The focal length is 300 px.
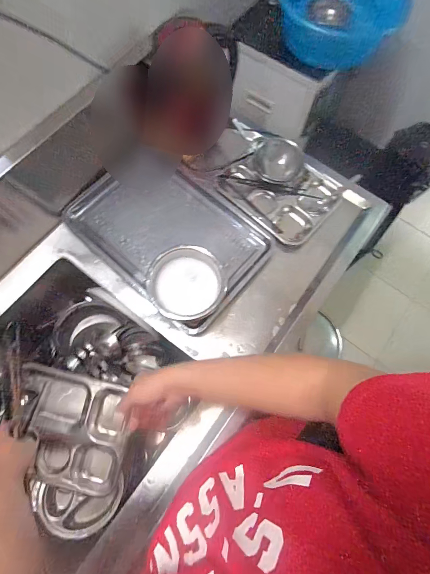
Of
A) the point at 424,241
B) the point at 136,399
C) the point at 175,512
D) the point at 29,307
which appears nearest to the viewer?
the point at 175,512

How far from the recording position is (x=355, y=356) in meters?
1.64

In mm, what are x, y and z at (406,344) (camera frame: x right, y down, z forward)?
(1021, 308, 1605)

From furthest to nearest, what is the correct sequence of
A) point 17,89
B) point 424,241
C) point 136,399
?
1. point 424,241
2. point 17,89
3. point 136,399

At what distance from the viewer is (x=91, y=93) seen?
67.6cm

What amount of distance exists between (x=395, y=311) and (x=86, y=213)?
1.60 metres

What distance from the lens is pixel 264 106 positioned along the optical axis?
37.54 inches

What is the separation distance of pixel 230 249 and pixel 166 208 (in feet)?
0.66

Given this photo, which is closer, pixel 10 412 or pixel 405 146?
pixel 10 412

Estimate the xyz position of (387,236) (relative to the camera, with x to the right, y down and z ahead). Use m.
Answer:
(0.925, -0.268, 1.613)

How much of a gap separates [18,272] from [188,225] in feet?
1.42

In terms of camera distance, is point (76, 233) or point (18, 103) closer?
point (18, 103)

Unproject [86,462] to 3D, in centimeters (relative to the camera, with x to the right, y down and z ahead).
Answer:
(-28.6, 39.1, 67.0)

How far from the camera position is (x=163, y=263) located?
683 mm

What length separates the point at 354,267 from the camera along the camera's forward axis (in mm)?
1738

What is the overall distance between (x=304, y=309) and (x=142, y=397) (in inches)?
16.91

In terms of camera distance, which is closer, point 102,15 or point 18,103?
point 18,103

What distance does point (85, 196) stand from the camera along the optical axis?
2.584 ft

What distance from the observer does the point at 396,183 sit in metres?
1.11

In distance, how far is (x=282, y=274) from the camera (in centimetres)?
77.1

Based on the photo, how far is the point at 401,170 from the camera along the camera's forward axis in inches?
42.93

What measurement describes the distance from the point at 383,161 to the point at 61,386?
4.137 feet

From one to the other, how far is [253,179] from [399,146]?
2.100 feet
